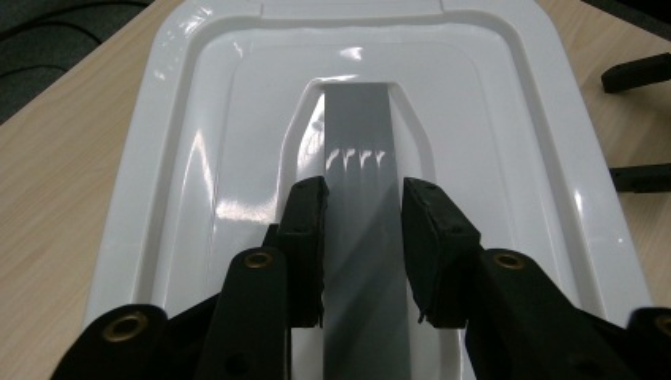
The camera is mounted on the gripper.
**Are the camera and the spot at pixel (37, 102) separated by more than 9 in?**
yes

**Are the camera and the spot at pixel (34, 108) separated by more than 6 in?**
yes

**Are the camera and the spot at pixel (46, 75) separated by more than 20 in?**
yes

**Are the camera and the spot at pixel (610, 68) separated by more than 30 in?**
no

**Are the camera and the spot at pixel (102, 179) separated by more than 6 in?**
yes

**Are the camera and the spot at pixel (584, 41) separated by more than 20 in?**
no

